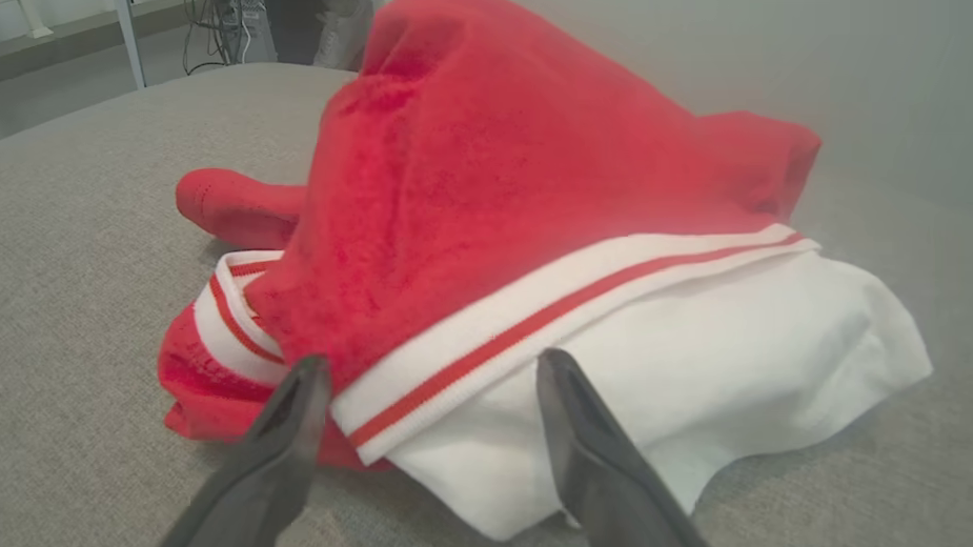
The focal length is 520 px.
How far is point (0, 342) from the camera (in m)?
0.230
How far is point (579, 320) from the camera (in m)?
0.113
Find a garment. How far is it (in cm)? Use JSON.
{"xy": [540, 214], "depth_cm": 12.7}
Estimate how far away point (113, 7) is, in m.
1.633
